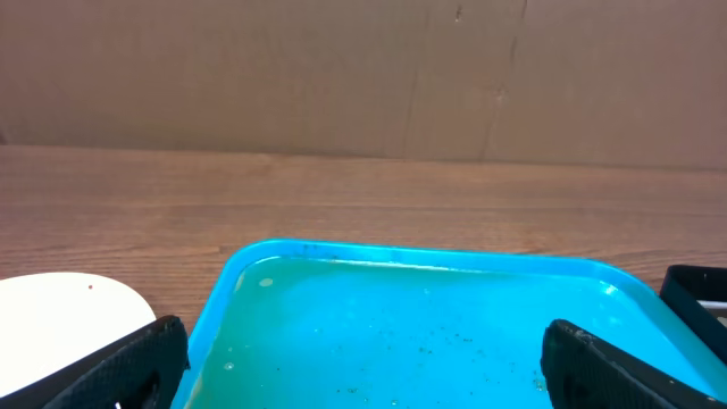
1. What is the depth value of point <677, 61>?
I'd estimate 23.3 inches.
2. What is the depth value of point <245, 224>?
I'd estimate 16.8 inches.
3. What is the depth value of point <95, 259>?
I'd estimate 13.9 inches.
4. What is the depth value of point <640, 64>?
I'd estimate 23.1 inches.
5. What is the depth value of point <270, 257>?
I'd estimate 14.4 inches.
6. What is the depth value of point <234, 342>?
I'd estimate 11.0 inches.
